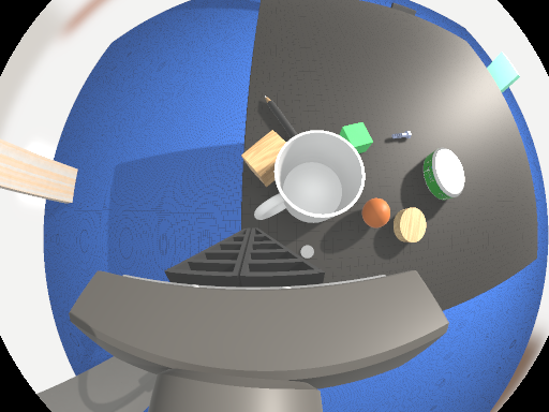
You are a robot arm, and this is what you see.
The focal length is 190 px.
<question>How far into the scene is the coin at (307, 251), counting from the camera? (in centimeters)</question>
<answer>I'd say 24.9 cm.</answer>
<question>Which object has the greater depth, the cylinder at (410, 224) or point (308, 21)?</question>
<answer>The more distant is point (308, 21).</answer>
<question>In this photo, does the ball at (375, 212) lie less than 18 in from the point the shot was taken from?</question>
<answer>Yes</answer>
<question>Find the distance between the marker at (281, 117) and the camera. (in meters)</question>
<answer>0.272 m from the camera.</answer>
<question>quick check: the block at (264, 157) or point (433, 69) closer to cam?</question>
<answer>Going with the block at (264, 157).</answer>
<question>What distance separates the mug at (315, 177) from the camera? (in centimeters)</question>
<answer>I'd say 26.0 cm.</answer>
